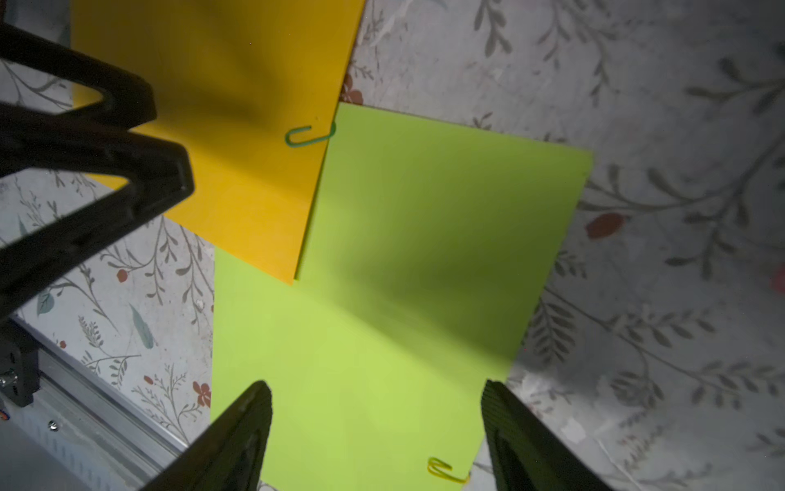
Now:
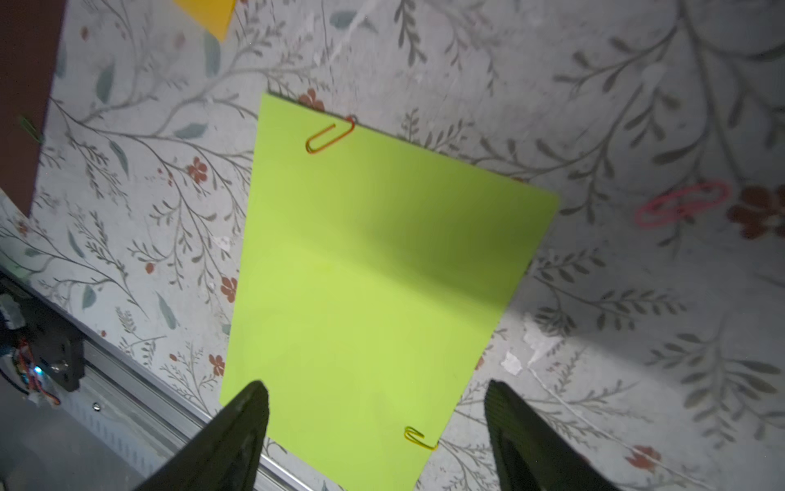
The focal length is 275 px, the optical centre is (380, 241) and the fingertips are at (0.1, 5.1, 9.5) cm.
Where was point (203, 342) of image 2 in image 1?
[187, 367]
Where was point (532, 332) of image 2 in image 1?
[606, 398]
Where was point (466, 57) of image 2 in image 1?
[567, 51]
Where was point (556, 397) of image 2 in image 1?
[625, 474]
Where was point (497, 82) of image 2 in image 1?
[606, 88]
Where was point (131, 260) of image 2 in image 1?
[99, 264]
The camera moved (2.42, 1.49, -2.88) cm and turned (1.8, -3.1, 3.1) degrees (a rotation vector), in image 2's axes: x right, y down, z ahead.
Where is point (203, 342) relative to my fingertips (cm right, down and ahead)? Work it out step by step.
Same point in image 1: (187, 367)
Lens distortion: small
Corrected for the turn = (187, 367) rotated by (-1.8, 3.1, -3.1) degrees = (213, 383)
Disparity in y = 383 − 342 = 41 px
Pixels from centre = 383 − 241 = 142 px
Depth = (focal length × move down − pixels from centre × move ahead) / disparity = (275 × 1.49 − 142 × (-2.88)) / 41 = (409.75 − (-408.96)) / 41 = 818.71 / 41 = 20.0 cm
Right of the camera ≈ -12.8 cm
Down from the camera ≈ 6.8 cm
Offset = (right, down, depth) − fingertips = (-12.8, 6.8, 20.0) − (0.1, 5.1, 9.5) = (-12.9, 1.7, 10.5) cm
Between the fingers? no
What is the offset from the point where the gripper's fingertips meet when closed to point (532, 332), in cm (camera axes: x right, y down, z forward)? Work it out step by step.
Same point in image 1: (606, 398)
Lens distortion: small
Corrected for the turn = (606, 398) rotated by (-1.8, 3.1, -3.1) degrees = (646, 404)
Disparity in x = 646 − 532 = 114 px
Pixels from centre = 646 − 380 = 266 px
Depth = (focal length × move right − pixels from centre × move ahead) / disparity = (275 × 2.42 − 266 × (-2.88)) / 114 = (665.5 − (-766.08)) / 114 = 1431.58 / 114 = 12.6 cm
Right of the camera ≈ 7.0 cm
Down from the camera ≈ 3.9 cm
Offset = (right, down, depth) − fingertips = (7.0, 3.9, 12.6) − (0.1, 5.1, 9.5) = (6.9, -1.2, 3.1) cm
Between the fingers? no
